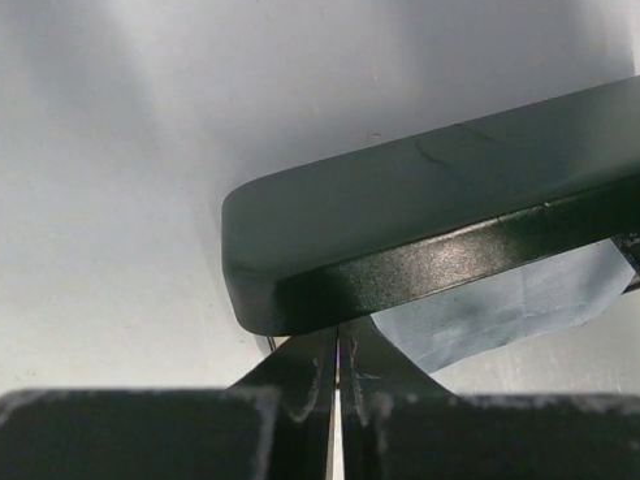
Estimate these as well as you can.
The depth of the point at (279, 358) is 9 centimeters.
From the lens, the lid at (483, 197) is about 11 centimeters away.
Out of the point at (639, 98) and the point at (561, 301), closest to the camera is the point at (639, 98).
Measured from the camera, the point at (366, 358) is 9 centimeters away.
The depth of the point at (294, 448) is 5 centimeters.
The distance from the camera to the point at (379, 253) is 10 centimeters.
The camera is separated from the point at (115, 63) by 15 centimeters.
